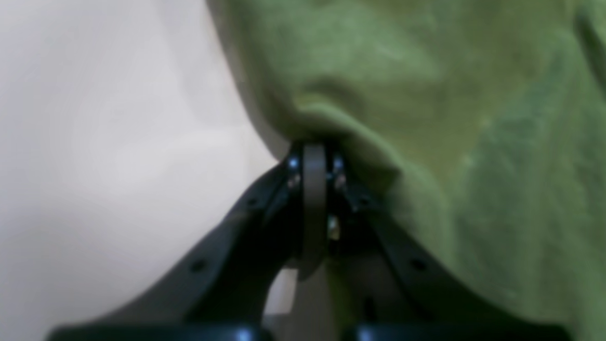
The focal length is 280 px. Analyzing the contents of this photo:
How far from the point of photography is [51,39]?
0.107m

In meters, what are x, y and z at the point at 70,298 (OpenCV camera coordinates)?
(-0.089, 0.049, 0.109)

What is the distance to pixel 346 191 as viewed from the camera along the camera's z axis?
9.1cm

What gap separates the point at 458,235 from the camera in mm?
128

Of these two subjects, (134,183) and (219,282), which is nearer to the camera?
(219,282)

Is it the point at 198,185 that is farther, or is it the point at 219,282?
the point at 198,185

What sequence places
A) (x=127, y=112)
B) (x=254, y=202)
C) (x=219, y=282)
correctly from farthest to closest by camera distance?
(x=127, y=112) → (x=254, y=202) → (x=219, y=282)

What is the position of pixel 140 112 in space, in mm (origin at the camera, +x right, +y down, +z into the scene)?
(-66, -24, 116)

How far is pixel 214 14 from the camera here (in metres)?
0.121

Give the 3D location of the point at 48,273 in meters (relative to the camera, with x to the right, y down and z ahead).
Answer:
(-0.096, 0.039, 0.108)

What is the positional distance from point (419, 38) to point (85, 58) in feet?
0.470

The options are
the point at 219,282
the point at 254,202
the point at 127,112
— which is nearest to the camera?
the point at 219,282

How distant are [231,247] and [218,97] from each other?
0.244ft

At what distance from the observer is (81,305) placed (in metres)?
0.109

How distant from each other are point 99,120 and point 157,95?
0.023 metres

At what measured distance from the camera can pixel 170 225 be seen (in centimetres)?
11.5

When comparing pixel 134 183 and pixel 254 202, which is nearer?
pixel 254 202

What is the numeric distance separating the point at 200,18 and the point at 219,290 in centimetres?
11.0

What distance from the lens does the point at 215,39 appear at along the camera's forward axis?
0.121 metres

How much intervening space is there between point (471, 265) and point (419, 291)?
9.3cm

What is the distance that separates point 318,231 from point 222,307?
1.75 inches

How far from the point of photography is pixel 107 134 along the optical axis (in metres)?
0.113

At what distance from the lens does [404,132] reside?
0.128m
